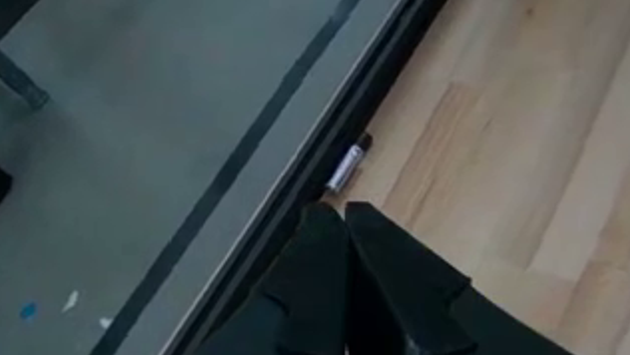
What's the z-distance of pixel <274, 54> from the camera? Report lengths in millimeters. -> Looks like 2019 mm.
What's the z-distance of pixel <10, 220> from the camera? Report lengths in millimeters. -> Looks like 2163 mm.
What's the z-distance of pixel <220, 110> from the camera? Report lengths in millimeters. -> Looks like 1980 mm.
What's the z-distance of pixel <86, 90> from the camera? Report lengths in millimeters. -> Looks like 2442 mm.
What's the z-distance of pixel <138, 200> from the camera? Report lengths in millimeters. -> Looks like 1906 mm.
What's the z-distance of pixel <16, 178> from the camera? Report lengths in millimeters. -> Looks like 2311 mm.
